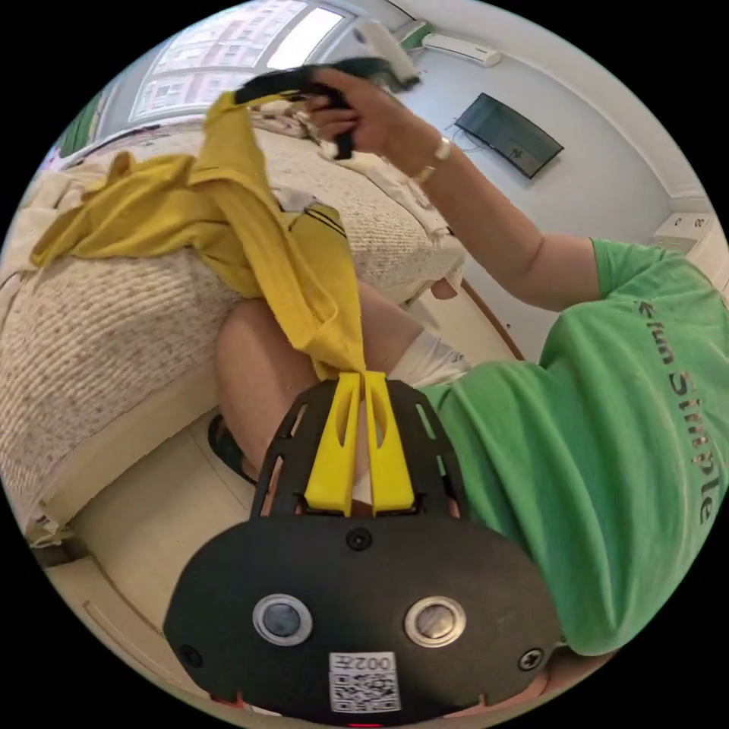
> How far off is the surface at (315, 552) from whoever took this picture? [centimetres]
That's 4.1 centimetres.
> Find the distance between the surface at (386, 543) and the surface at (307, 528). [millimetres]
It comes to 21 millimetres.
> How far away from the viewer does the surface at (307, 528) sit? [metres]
It's roughly 0.046 metres from the lens.
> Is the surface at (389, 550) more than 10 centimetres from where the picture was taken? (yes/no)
No
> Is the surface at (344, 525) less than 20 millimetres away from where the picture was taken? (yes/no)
No
